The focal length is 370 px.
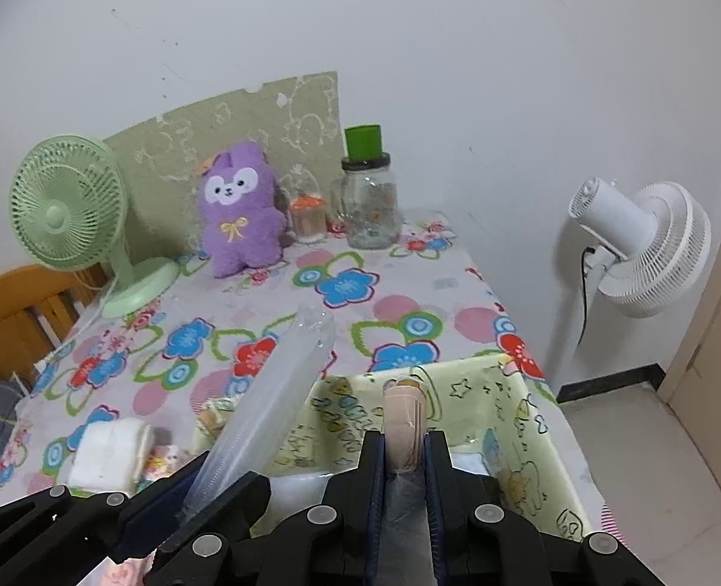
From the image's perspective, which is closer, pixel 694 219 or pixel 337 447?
pixel 337 447

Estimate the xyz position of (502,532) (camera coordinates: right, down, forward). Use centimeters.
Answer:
(3.0, 5.1, 6.3)

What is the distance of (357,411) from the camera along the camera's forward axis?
21.9cm

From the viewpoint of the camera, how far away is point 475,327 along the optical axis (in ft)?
1.284

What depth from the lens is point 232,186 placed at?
555 mm

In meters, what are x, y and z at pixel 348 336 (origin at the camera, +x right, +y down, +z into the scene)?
(-0.014, 0.047, 0.405)

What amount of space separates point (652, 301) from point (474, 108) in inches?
18.37

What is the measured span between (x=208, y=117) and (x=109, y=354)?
1.388 ft

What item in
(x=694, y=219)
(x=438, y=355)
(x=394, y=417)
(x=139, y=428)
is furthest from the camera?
(x=694, y=219)

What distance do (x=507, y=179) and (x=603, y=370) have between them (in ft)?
2.642

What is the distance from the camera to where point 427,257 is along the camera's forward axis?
532 mm

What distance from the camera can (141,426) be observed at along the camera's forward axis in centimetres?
26.9

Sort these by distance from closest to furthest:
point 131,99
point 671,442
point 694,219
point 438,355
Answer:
point 438,355 → point 694,219 → point 131,99 → point 671,442

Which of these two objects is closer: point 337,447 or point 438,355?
point 337,447

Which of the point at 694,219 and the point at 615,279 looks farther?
the point at 615,279

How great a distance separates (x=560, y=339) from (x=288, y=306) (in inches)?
30.77

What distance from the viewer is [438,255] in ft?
1.759

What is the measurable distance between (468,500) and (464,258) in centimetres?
47.3

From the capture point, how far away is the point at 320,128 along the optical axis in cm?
60.6

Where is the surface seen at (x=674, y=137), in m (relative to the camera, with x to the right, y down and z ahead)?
(0.714, -0.416, 0.583)

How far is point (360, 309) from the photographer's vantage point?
44.4 centimetres

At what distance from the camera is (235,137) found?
1.959ft

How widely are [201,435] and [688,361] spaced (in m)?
1.380
